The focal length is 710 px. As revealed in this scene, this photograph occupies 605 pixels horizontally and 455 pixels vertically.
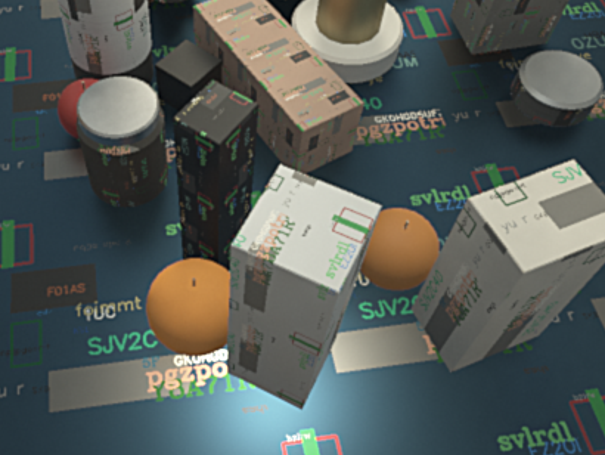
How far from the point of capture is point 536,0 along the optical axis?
803mm

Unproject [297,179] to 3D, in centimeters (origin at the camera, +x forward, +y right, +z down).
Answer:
(46.3, -0.4, -3.1)

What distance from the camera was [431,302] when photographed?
0.61 meters

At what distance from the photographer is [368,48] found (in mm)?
786

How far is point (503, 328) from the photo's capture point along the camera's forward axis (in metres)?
0.58

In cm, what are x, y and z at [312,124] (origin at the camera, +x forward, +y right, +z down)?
(66.8, 0.8, -9.5)

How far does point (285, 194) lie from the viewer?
0.46 metres

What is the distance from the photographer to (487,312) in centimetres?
53.9

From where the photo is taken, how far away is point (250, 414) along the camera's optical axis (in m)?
0.58

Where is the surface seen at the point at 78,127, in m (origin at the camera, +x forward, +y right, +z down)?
(0.617, -0.200, -0.089)

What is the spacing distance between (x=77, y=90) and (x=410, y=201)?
348mm

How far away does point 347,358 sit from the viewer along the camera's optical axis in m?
0.62

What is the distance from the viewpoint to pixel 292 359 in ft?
1.70

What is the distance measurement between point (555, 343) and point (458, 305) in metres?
0.13
